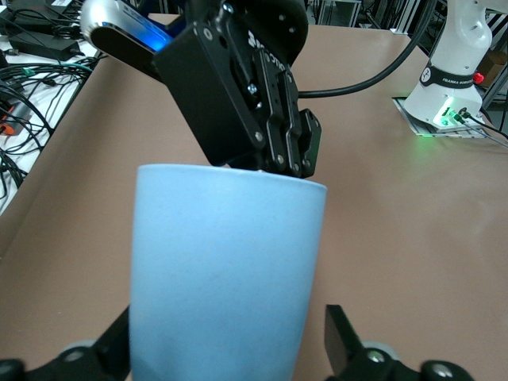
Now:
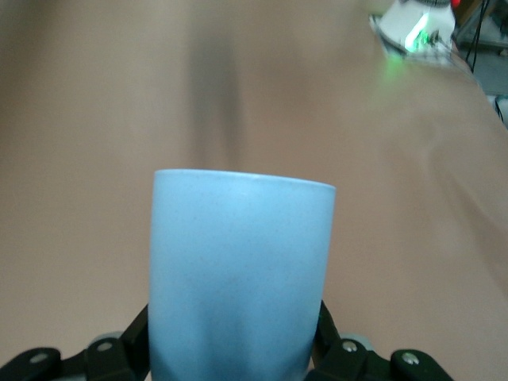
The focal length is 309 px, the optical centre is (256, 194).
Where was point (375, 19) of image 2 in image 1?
[399, 101]
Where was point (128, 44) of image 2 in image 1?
[168, 146]
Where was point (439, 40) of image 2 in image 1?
[468, 116]
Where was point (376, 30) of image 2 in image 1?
[402, 111]
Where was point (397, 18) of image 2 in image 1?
[421, 99]
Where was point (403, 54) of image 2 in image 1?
[433, 131]
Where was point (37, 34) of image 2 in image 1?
[92, 146]
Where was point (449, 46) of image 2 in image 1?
[480, 120]
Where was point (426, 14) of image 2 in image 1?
[451, 94]
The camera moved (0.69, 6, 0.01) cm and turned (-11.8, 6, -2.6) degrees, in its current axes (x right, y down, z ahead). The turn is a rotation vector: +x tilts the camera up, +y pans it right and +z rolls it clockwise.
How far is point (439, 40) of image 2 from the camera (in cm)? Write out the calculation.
Same point in image 1: (468, 116)
Lens distortion: small
Without the rotation = (468, 116) rotated by (11.8, -6, 2.6) degrees = (441, 61)
Shift in y = 61 − 40 = 21 px
Pixels from centre = 61 − 194 = -133 px
Depth = (focal length × move down − pixels from centre × move ahead) ÷ shift = (309 × 6 − (-133) × 0.01) ÷ 21 = (1854 − (-1.33)) ÷ 21 = 1855.33 ÷ 21 = 88.3 cm
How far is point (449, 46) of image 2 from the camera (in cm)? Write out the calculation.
Same point in image 1: (480, 120)
Lens distortion: small
Without the rotation = (480, 120) rotated by (11.8, -6, 2.6) degrees = (451, 66)
Shift in y = 66 − 46 = 20 px
Pixels from centre = 66 − 194 = -128 px
Depth = (focal length × move down − pixels from centre × move ahead) ÷ shift = (309 × 6 − (-128) × 0.01) ÷ 20 = (1854 − (-1.28)) ÷ 20 = 1855.28 ÷ 20 = 92.8 cm
